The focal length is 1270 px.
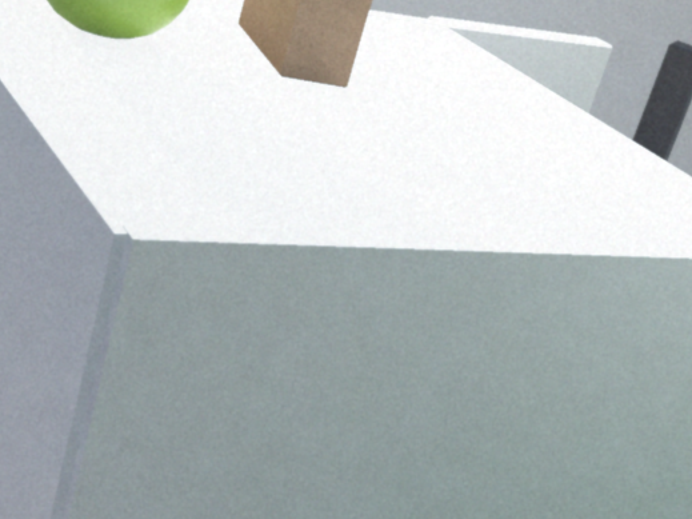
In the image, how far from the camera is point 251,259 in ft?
1.11

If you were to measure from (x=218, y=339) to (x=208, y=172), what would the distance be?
56mm

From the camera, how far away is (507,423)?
0.42 meters

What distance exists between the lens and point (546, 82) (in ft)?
2.39

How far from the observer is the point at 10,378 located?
1.258 feet

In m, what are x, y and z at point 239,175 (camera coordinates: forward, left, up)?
(0.380, 0.032, 0.025)

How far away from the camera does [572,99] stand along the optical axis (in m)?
0.75

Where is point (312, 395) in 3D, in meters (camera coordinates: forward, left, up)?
(0.372, 0.010, -0.040)

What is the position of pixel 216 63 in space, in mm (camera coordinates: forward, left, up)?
(483, 49, 75)

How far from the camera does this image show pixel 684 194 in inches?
19.54

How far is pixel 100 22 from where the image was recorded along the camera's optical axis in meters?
0.45

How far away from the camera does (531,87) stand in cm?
59.0

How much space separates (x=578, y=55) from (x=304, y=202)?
0.40 meters

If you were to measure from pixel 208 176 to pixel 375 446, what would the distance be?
98 millimetres

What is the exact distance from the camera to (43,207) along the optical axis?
1.189 ft

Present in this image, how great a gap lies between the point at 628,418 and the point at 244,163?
167 millimetres
